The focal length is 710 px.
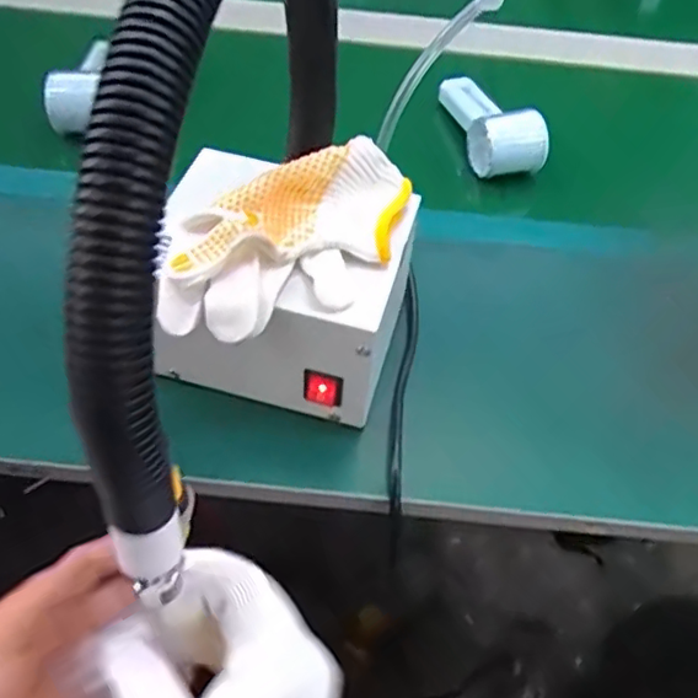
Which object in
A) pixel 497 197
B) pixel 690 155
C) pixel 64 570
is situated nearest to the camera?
pixel 64 570

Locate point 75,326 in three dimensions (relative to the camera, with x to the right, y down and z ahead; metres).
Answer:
(-0.086, -0.007, 0.222)

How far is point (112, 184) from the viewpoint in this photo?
0.700ft

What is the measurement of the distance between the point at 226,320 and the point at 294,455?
0.12 meters

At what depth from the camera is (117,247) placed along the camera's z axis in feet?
0.70

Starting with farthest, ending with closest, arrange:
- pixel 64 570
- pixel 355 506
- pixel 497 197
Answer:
pixel 497 197 > pixel 355 506 > pixel 64 570

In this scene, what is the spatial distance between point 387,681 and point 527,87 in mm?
806

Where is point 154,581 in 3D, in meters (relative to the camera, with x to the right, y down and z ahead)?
(-0.081, 0.097, 0.295)

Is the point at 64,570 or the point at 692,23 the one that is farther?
the point at 692,23

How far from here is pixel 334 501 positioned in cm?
45.2

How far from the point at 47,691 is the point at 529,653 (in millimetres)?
837

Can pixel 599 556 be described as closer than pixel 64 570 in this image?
No

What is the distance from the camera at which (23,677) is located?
1.102 feet

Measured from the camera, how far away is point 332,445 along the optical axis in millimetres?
482

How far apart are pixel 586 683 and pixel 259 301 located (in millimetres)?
857

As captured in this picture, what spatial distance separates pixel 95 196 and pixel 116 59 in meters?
0.04

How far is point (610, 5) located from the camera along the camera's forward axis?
1.39 meters

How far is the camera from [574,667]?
1006 millimetres

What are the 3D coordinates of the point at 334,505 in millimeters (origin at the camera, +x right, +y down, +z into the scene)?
(-9, 101, 455)

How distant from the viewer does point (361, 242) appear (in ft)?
1.42

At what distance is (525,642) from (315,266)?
2.712ft

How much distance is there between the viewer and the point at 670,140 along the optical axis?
0.95 meters
